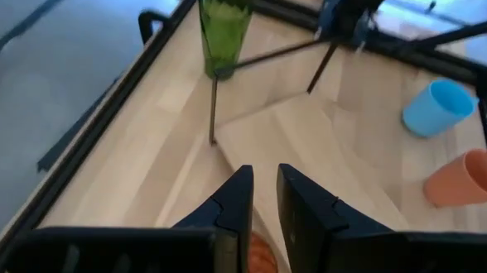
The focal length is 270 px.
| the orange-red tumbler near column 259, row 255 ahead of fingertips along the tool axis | 0.133 meters |
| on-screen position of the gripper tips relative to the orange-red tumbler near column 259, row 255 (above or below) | above |
